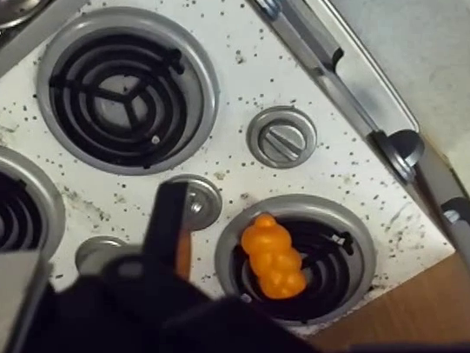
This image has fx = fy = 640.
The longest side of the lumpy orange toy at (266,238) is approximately 0.072 m.
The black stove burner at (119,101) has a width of 0.099 m.
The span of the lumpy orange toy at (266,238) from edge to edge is 0.036 m.
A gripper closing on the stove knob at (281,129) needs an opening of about 0.052 m.
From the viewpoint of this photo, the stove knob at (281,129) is 0.490 m away.
